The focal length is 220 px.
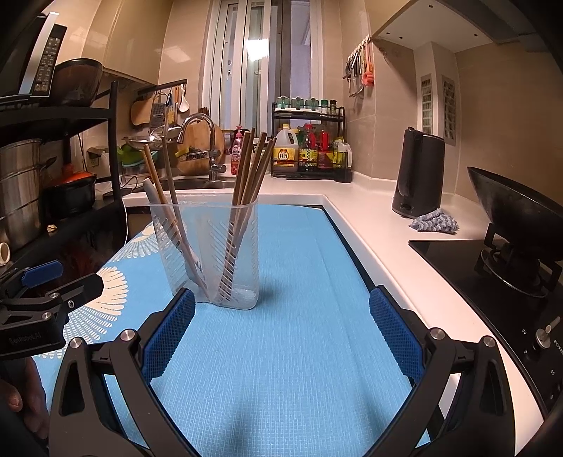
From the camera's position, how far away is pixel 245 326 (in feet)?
0.849

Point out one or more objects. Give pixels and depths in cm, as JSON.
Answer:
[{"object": "stove", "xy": [460, 266], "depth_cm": 27.4}, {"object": "grey cloth", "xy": [435, 221], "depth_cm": 43.5}, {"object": "black kettle", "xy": [418, 176], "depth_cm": 46.8}, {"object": "holder", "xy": [211, 252], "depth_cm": 26.3}]

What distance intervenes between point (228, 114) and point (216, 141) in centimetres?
29.4

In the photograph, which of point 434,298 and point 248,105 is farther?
point 248,105

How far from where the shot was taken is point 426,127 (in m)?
0.667

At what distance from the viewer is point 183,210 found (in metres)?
0.242

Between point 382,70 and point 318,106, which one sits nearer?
point 382,70

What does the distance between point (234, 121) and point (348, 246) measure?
3.783 ft

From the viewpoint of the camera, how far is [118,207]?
68.5 centimetres

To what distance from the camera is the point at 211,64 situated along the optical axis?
3.531 feet

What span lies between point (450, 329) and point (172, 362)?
314 mm

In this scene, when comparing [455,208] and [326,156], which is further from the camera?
[326,156]

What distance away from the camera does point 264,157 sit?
0.215 m

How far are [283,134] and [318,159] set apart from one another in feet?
0.748

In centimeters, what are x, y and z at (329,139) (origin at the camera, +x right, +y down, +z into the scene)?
(26.2, -49.5, 108.6)

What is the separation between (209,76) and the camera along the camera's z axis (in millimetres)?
1105

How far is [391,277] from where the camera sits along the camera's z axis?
0.269 meters

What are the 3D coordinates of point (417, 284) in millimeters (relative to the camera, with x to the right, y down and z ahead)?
(189, 76, 250)
